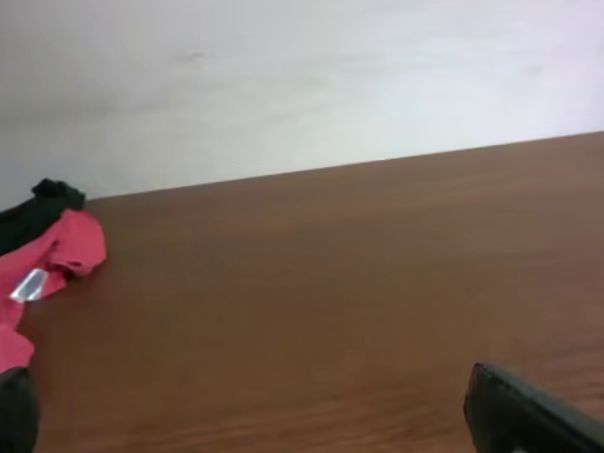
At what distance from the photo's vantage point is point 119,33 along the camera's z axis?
0.509 metres

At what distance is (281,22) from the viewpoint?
0.535 m

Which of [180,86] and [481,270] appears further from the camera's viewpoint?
[180,86]

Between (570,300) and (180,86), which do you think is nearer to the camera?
(570,300)

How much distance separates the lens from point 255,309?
0.372 meters

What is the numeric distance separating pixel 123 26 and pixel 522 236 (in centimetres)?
49.0

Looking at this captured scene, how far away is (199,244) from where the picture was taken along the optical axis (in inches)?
18.57

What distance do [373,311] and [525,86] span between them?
43.7cm

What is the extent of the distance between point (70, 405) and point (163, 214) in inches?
11.26

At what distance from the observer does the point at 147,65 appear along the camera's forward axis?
531 millimetres

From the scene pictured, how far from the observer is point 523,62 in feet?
1.998

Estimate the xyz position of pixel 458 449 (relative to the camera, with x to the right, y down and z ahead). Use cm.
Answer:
(8.8, 12.6, 25.9)

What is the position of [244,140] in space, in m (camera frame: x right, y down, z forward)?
(-0.079, -0.116, 0.598)

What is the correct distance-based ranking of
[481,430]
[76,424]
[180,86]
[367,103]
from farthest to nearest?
1. [367,103]
2. [180,86]
3. [76,424]
4. [481,430]

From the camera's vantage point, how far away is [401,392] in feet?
0.967

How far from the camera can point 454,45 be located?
583mm

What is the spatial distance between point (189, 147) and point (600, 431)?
1.881ft

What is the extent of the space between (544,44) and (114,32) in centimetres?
53.8

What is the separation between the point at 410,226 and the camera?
47.7 cm

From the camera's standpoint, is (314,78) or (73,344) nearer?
(73,344)

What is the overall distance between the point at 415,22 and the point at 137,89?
0.354 meters

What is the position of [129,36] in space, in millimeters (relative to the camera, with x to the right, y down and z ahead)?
(-206, -227, 512)

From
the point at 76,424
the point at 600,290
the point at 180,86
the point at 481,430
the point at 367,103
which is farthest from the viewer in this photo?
the point at 367,103
